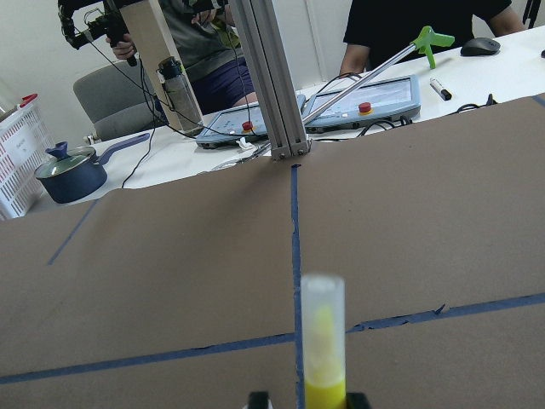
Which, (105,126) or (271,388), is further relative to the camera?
(105,126)

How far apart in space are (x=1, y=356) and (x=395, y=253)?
483 millimetres

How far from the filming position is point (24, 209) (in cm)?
106.1

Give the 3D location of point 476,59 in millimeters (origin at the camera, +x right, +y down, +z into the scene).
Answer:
(585, -416, 1134)

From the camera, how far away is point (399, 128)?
678 millimetres

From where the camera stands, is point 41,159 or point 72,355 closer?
point 72,355

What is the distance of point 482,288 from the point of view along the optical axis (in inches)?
14.38

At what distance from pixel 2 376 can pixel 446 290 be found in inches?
19.34

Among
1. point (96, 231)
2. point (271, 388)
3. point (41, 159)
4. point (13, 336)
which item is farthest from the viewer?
point (41, 159)

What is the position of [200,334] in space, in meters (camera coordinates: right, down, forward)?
(-0.077, 0.138, 0.413)

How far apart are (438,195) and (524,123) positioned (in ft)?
0.70

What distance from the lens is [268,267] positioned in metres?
0.47

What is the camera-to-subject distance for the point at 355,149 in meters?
0.66

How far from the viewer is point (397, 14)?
1370mm

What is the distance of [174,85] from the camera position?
1180 mm

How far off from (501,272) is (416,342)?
114mm

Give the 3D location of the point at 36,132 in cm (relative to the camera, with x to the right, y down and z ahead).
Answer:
(-73.9, -22.0, 122.4)

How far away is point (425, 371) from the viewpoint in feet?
1.03

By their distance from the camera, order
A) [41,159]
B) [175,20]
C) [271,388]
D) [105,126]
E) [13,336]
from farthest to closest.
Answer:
[105,126], [175,20], [41,159], [13,336], [271,388]

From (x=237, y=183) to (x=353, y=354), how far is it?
1.290ft

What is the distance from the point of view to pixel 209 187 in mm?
692

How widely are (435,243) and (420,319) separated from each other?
0.350 feet
